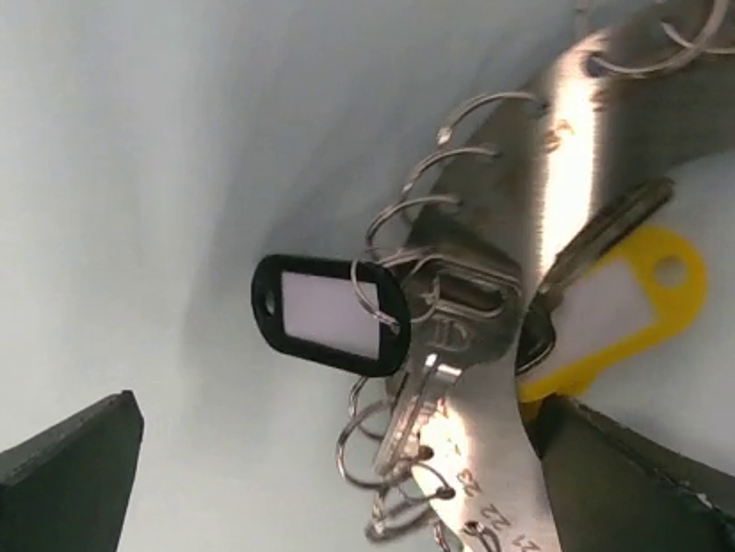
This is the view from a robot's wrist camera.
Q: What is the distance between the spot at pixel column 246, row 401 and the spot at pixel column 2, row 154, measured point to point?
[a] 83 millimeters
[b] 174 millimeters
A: a
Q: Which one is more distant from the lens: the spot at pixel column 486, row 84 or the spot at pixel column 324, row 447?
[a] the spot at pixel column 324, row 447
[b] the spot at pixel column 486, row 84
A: a
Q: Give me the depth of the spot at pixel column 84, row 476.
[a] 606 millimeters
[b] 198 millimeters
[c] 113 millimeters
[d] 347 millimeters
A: c
